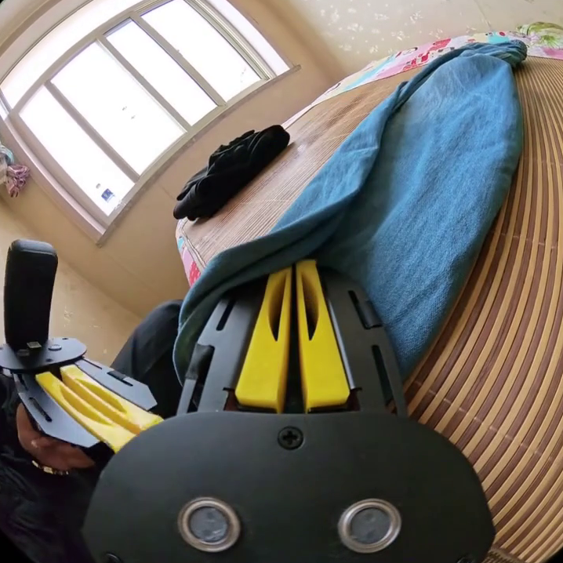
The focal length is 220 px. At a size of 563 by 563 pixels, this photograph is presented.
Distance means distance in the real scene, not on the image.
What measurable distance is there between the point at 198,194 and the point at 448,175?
1.374ft

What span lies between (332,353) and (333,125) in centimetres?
44.9

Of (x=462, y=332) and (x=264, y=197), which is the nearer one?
(x=462, y=332)

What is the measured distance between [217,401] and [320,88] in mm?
1656

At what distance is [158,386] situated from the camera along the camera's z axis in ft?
0.815

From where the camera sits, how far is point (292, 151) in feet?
1.337

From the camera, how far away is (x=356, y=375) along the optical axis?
64 mm

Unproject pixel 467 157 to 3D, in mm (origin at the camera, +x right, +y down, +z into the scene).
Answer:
(122, -80, 97)

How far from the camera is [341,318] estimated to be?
83 millimetres

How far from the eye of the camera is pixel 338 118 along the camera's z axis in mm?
378

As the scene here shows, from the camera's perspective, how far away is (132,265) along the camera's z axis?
102.9cm

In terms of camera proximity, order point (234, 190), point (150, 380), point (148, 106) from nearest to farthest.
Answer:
point (150, 380) < point (234, 190) < point (148, 106)

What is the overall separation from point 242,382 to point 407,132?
0.239 m

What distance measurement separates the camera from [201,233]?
0.409 m

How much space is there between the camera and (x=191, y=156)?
3.249ft

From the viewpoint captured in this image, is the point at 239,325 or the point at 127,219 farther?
the point at 127,219

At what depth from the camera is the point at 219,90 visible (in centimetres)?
101.1

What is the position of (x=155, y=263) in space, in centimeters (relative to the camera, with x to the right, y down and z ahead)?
(-67.4, -8.8, 106.9)

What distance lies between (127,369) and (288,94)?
149.2 cm

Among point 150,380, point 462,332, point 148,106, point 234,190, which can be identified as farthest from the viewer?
point 148,106

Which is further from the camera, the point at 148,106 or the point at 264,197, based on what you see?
the point at 148,106

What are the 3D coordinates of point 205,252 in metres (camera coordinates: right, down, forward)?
(-0.113, -0.043, 0.314)
